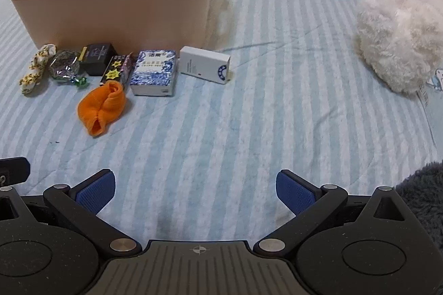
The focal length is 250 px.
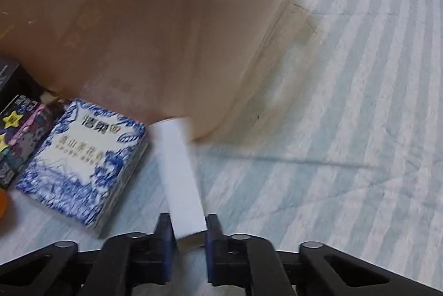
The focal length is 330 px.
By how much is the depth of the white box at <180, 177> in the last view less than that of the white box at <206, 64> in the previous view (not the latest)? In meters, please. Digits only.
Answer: 0.151
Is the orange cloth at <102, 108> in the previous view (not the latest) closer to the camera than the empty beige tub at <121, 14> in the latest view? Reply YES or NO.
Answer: NO
